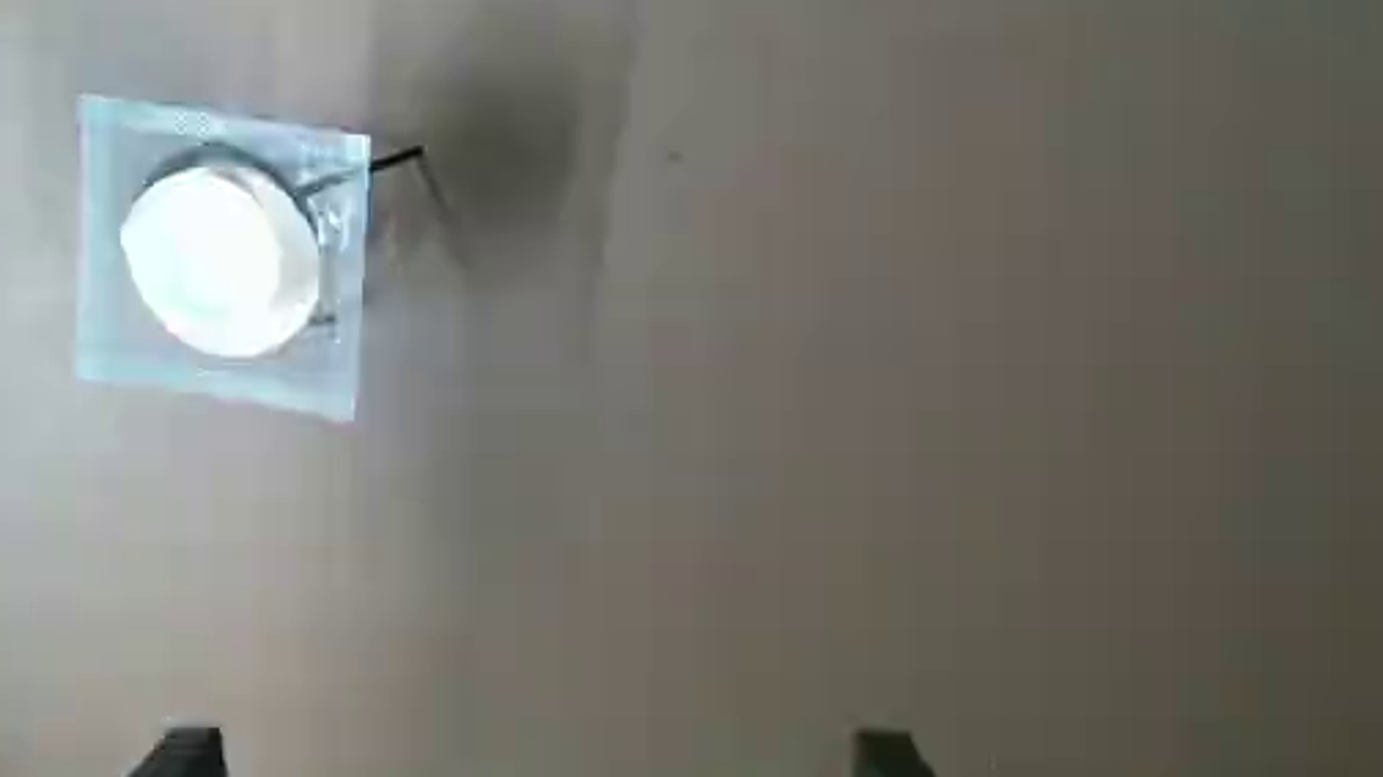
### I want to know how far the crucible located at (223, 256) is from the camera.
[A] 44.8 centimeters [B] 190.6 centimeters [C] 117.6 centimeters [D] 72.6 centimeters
A

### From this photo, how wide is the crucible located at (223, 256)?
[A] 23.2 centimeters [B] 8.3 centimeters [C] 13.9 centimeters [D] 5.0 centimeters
B

